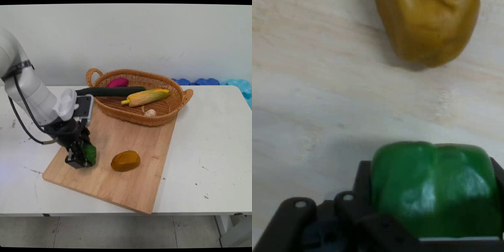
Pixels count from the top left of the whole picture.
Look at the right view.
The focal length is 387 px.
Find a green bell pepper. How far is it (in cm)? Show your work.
Position in the image: (436, 188)
Edge pixels: (372, 190), (497, 188)
Span in pixels = √((497 - 372)² + (190 - 188)²) = 125 px
Real span ≈ 5.1 cm
Depth = focal length · real span / span in pixels = 387 · 5.1 / 125 = 15.8 cm
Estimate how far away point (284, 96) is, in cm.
25.4
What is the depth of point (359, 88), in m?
0.253
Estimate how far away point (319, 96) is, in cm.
25.3
